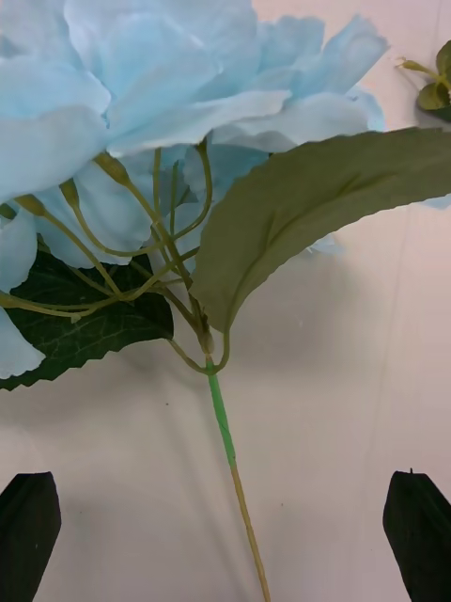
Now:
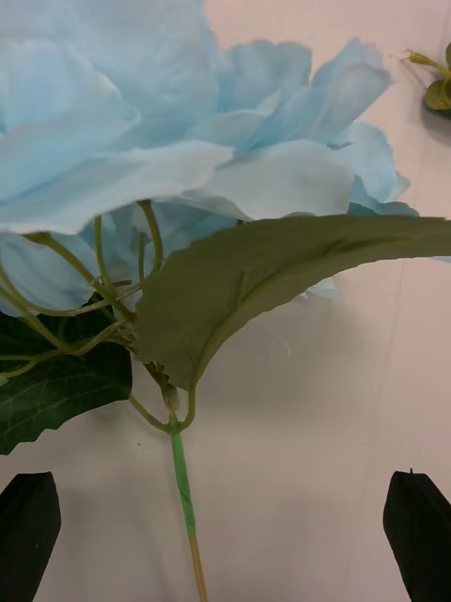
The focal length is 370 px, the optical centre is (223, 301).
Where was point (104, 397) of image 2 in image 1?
[152, 334]
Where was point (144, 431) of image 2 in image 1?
[177, 383]
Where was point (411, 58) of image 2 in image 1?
[404, 65]
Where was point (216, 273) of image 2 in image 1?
[257, 207]
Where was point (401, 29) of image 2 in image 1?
[395, 41]
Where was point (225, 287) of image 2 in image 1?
[261, 223]
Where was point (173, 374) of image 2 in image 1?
[211, 315]
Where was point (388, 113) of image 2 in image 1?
[386, 112]
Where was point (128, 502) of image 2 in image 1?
[164, 447]
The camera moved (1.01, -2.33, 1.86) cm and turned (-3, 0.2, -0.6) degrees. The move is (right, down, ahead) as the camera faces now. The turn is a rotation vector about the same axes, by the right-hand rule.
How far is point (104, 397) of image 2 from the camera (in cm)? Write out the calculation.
In image 1: (152, 334)
Lens distortion: small
Corrected for the turn = (152, 334) rotated by (3, -0.2, 0.6) degrees = (151, 314)
Parallax in y = 314 - 397 = -83 px
Pixels from centre = 314 - 301 = 13 px
Depth = (focal length × move down - pixels from centre × move ahead) / parallax = (370 × (-2.33) - 13 × 1.86) / (-83) = (-862.1 - 24.18) / (-83) = -886.28 / (-83) = 10.7 cm
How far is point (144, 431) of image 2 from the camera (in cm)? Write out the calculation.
In image 1: (177, 383)
Lens distortion: small
Corrected for the turn = (177, 383) rotated by (3, -0.2, 0.6) degrees = (175, 362)
Parallax in y = 362 - 431 = -69 px
Pixels from centre = 362 - 301 = 61 px
Depth = (focal length × move down - pixels from centre × move ahead) / parallax = (370 × (-2.33) - 61 × 1.86) / (-69) = (-862.1 - 113.46) / (-69) = -975.56 / (-69) = 14.1 cm
